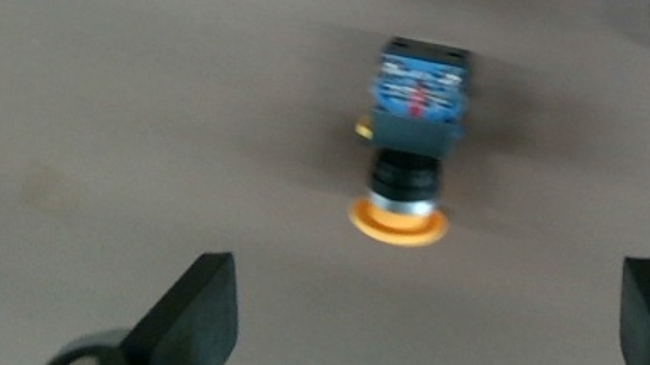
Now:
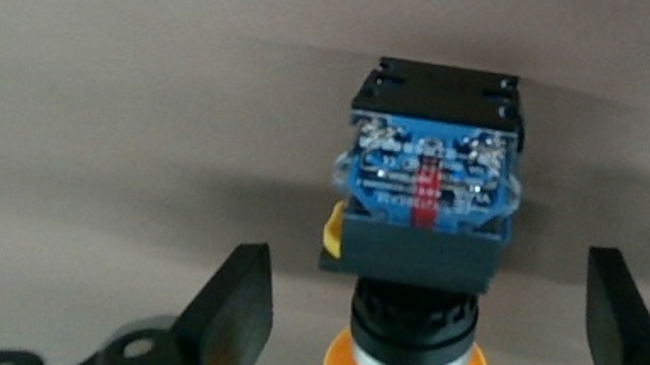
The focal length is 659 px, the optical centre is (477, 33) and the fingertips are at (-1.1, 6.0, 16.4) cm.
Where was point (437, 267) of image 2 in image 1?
[421, 141]
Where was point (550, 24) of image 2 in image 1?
[485, 21]
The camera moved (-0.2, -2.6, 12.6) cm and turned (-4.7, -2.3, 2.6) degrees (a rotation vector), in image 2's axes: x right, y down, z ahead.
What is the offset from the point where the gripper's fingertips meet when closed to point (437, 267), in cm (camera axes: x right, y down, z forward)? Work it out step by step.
In image 1: (421, 141)
Lens distortion: small
Without the rotation = (421, 141) rotated by (4.7, 2.3, -2.6) degrees = (452, 88)
Shift in y = 88 − 267 = -179 px
Pixels from centre = 88 − 33 = 55 px
Depth = (focal length × move down − pixels from centre × move ahead) ÷ shift = (659 × (-2.6) − 55 × 12.6) ÷ (-179) = (-1713.4 − 693) ÷ (-179) = -2406.4 ÷ (-179) = 13.4 cm
Right of the camera = (x − centre x) × depth ÷ focal length = (437 − 477) × 13.4 ÷ 659 = -0.8 cm
Down from the camera = (y − centre y) × depth ÷ focal length = (267 − 33) × 13.4 ÷ 659 = 4.8 cm
Offset = (right, down, depth) − fingertips = (-0.8, 4.8, 13.4) − (-1.1, 6.0, 16.4) = (0.3, -1.2, -3.0) cm
Between the fingers? maybe
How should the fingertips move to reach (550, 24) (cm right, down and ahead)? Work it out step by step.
In image 1: (485, 21)
Lens distortion: small
Without the rotation = (485, 21) rotated by (4.7, 2.3, -2.6) degrees = (510, -34)
Shift in y = -34 − 24 = -58 px
Pixels from centre = -34 − 33 = -67 px
Depth = (focal length × move down − pixels from centre × move ahead) ÷ shift = (659 × (-2.6) − (-67) × 12.6) ÷ (-58) = (-1713.4 − (-844.2)) ÷ (-58) = -869.2 ÷ (-58) = 15.0 cm
Right of the camera = (x − centre x) × depth ÷ focal length = (550 − 477) × 15.0 ÷ 659 = 1.7 cm
Down from the camera = (y − centre y) × depth ÷ focal length = (24 − 33) × 15.0 ÷ 659 = -0.2 cm
Offset = (right, down, depth) − fingertips = (1.7, -0.2, 15.0) − (-1.1, 6.0, 16.4) = (2.8, -6.2, -1.4) cm
Between the fingers? no
